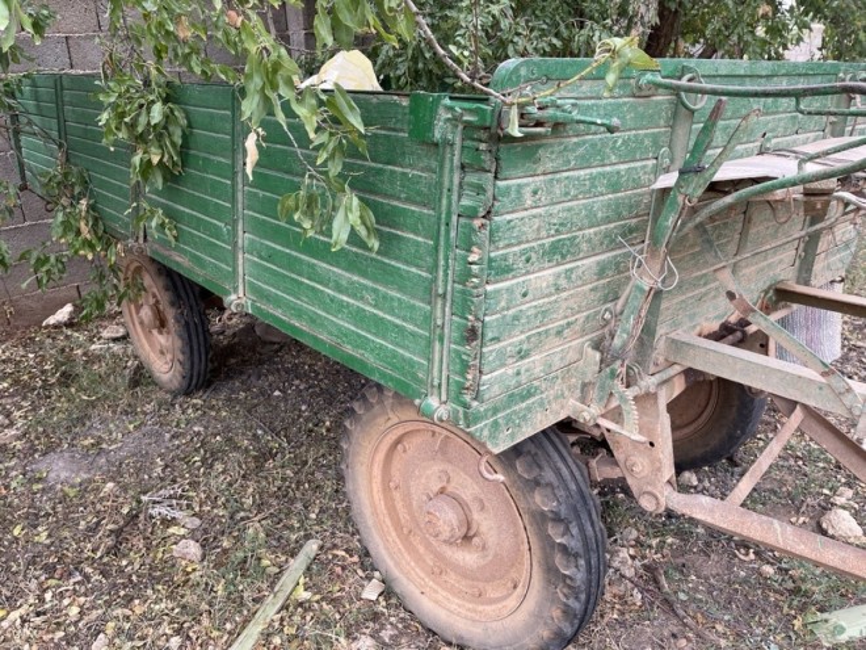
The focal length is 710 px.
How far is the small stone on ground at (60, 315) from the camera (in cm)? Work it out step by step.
Edges: (42, 326), (72, 304)
True size ≈ 27.1 cm
Size in the image = sqrt((72 - 42)^2 + (326 - 304)^2) = 37 px
Depth = focal length * true size / size in the image = 710 * 27.1 / 37 = 520.0 cm
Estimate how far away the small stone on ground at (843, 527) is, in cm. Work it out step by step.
Edges: (830, 509), (859, 542)
True size ≈ 18.7 cm
Size in the image = sqrt((859 - 830)^2 + (542 - 509)^2) = 44 px
Depth = focal length * true size / size in the image = 710 * 18.7 / 44 = 301.8 cm
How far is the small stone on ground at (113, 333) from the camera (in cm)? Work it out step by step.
Edges: (100, 333), (127, 333)
True size ≈ 18.6 cm
Size in the image = 127 - 100 = 27 px
Depth = focal length * true size / size in the image = 710 * 18.6 / 27 = 489.1 cm
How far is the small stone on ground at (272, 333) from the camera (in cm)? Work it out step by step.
Edges: (255, 324), (286, 342)
True size ≈ 21.5 cm
Size in the image = sqrt((286 - 255)^2 + (342 - 324)^2) = 36 px
Depth = focal length * true size / size in the image = 710 * 21.5 / 36 = 424.0 cm
